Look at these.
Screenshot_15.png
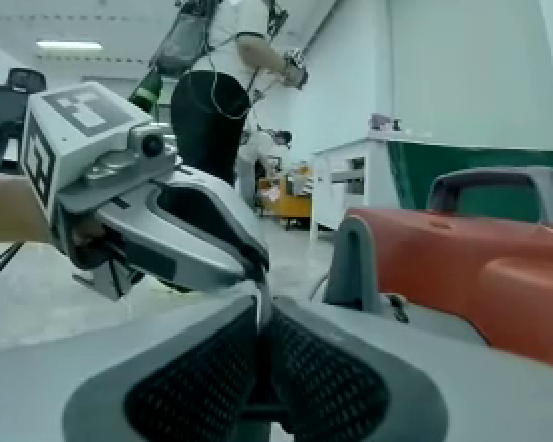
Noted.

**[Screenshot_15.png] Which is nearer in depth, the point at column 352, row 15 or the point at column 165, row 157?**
point at column 165, row 157

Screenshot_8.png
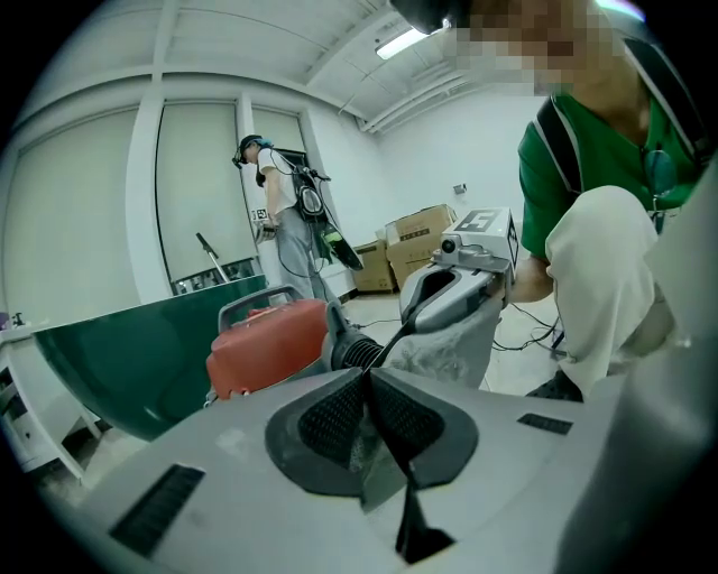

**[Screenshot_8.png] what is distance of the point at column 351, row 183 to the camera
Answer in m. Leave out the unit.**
2.002

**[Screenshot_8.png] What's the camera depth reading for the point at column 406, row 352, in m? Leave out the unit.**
0.133

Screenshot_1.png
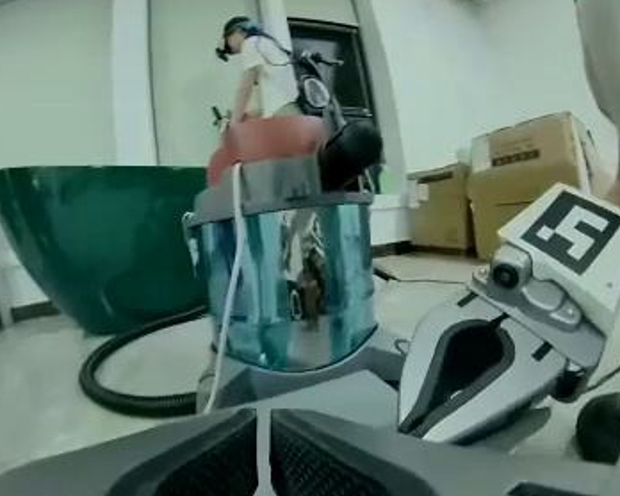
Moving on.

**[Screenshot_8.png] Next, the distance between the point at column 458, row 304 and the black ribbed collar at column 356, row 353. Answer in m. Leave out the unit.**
0.112

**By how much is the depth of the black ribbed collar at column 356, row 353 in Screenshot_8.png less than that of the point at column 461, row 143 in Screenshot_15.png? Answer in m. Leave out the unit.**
1.563

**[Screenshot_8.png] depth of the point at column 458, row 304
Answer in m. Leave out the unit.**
0.147

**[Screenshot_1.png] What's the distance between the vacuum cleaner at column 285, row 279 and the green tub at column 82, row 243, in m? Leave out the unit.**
0.753

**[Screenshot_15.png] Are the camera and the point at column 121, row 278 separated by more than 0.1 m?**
Yes.

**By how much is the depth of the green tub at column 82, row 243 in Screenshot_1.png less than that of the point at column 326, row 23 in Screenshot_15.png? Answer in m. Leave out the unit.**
2.812

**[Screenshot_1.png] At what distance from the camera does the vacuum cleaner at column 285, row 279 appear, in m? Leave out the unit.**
0.341

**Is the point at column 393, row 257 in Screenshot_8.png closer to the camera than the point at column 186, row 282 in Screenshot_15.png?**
No.

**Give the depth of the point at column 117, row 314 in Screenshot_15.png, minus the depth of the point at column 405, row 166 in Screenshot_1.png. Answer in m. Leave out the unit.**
-0.977

